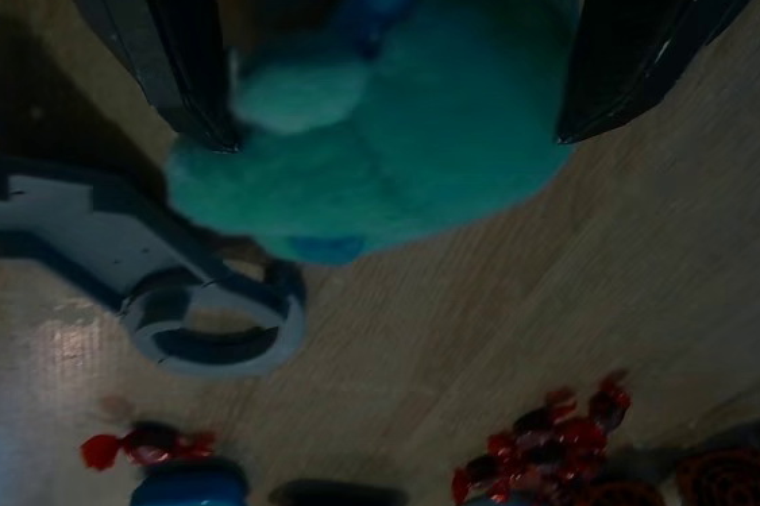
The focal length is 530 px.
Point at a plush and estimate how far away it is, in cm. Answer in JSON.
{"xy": [401, 122], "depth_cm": 10.8}
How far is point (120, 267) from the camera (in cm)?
18.0
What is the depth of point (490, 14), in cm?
10.5
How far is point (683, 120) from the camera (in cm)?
16.3
